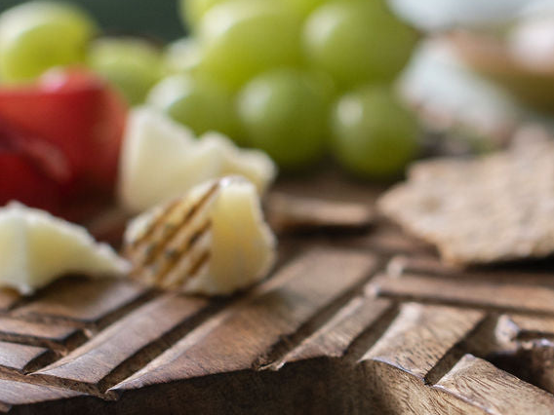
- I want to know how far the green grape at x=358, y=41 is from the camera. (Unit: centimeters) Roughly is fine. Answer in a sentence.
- It's 39cm away.
